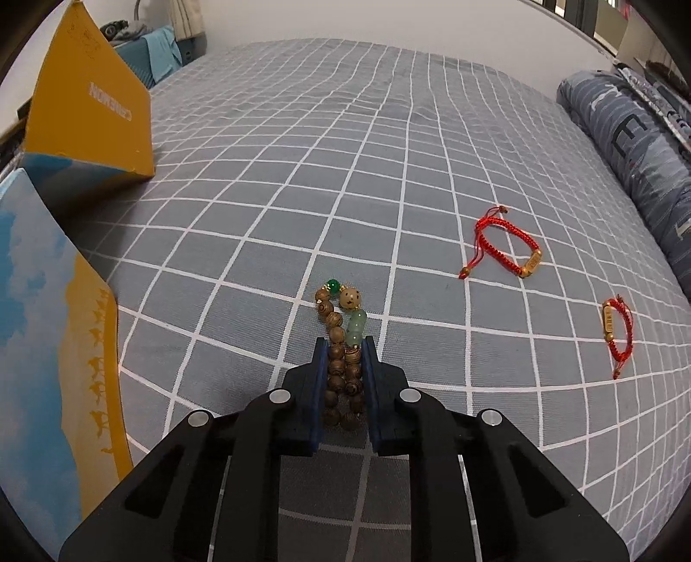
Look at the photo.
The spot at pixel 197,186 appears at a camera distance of 8 inches.
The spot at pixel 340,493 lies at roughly 4 inches from the camera.
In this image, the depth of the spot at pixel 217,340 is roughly 5 inches.
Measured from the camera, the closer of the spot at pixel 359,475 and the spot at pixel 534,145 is the spot at pixel 359,475.
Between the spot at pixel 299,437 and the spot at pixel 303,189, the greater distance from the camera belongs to the spot at pixel 303,189.
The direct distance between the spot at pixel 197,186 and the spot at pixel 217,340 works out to 6 inches.
